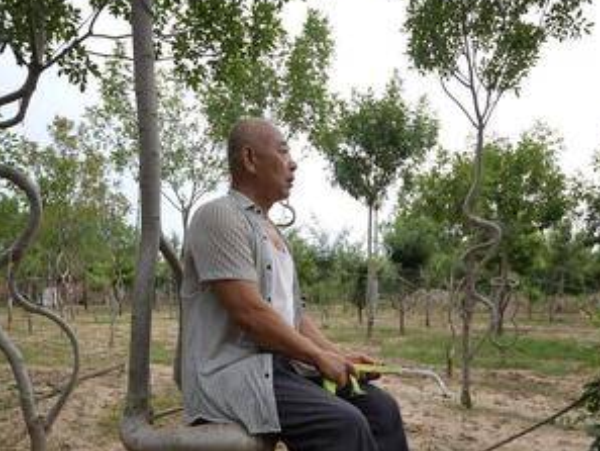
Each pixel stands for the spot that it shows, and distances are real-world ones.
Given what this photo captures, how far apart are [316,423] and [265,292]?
2.02ft

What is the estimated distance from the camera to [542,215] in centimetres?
1718

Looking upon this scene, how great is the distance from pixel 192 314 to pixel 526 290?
64.7ft

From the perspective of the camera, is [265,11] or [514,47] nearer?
[265,11]

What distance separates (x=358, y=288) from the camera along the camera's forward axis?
2701cm

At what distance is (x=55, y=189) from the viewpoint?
397 inches

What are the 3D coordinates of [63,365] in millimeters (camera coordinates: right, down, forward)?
(-5649, 3368, 10537)

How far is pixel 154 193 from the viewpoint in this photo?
2273 millimetres

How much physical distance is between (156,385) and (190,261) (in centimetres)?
746

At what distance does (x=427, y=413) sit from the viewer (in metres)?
6.92

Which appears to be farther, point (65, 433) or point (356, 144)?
point (356, 144)

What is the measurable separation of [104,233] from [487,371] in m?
21.7

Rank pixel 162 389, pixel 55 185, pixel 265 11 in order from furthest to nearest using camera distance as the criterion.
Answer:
pixel 55 185, pixel 162 389, pixel 265 11

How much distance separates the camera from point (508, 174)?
16.6m

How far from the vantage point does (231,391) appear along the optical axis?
70.5 inches

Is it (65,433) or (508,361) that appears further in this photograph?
(508,361)

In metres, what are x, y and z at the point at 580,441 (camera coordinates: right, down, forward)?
(3.39, 2.67, 5.60)

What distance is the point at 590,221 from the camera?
797 inches

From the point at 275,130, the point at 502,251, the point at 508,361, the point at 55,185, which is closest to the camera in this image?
the point at 275,130

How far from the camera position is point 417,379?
30.9ft

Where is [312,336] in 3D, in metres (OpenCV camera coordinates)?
(0.06, 0.64, 2.57)

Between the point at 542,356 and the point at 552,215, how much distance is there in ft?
20.7

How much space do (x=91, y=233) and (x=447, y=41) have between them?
21.8 metres
